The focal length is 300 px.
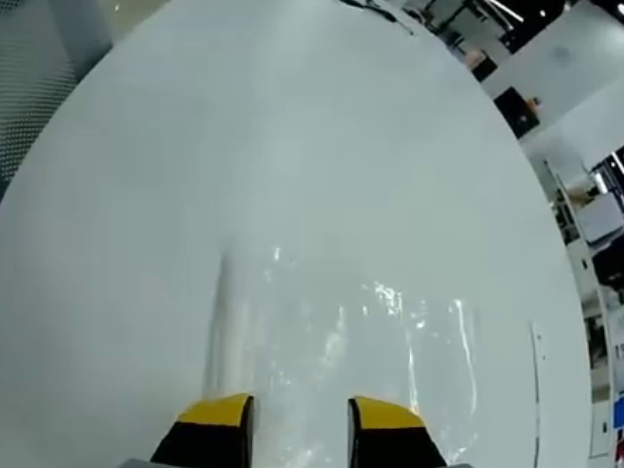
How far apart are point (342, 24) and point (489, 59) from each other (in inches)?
126.82

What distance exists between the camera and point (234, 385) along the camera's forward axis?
0.429 ft

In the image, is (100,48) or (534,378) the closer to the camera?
(100,48)

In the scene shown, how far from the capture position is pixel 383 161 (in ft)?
0.940

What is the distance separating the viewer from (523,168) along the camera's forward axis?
2.446ft

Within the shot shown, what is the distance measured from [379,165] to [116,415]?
0.282m

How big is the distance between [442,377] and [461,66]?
1.377m

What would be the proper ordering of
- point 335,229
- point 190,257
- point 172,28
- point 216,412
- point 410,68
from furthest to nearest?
point 410,68
point 172,28
point 335,229
point 190,257
point 216,412

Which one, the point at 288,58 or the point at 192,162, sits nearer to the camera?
the point at 192,162

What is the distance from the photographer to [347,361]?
0.552 ft

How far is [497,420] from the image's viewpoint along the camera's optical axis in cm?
21.6

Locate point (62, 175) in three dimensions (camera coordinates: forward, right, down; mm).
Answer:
(127, -145, -38)

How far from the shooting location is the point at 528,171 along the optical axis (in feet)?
2.619

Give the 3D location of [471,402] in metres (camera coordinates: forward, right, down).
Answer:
(0.207, 0.145, 0.147)

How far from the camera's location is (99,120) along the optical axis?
0.154 meters

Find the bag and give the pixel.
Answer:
(340, 344)

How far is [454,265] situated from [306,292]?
0.573ft

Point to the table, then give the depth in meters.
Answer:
(269,119), 0.232 meters

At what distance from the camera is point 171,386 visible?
11.5 centimetres
